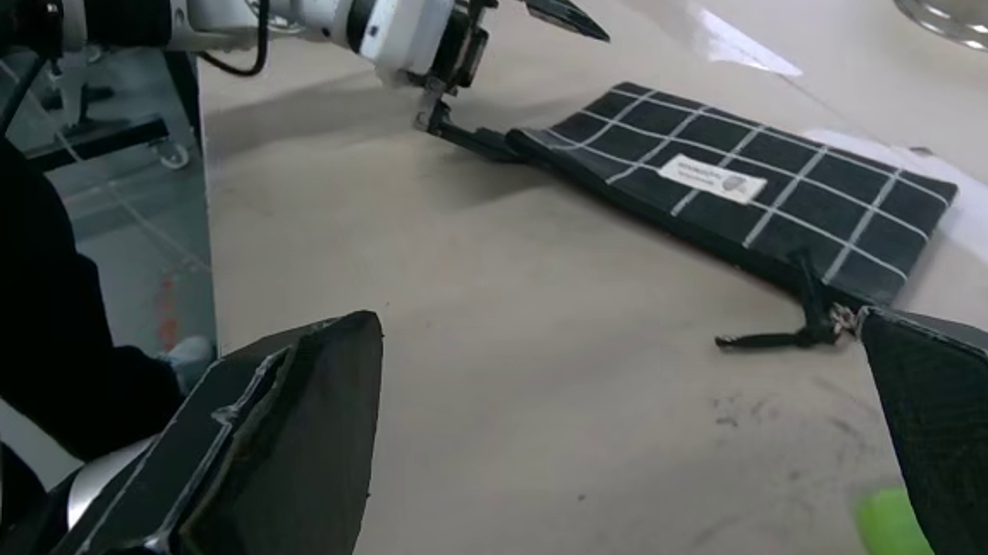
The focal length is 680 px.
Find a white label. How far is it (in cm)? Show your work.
Location: (734, 186)
Edge pixels: (664, 165), (758, 193)
Span in pixels = sqrt((758 - 664)^2 + (193 - 165)^2) = 98 px
Real span: about 5.2 cm
Depth = focal length * real span / span in pixels = 680 * 5.2 / 98 = 36.1 cm
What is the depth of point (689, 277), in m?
0.309
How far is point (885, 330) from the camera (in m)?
0.095
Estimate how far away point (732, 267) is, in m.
0.316
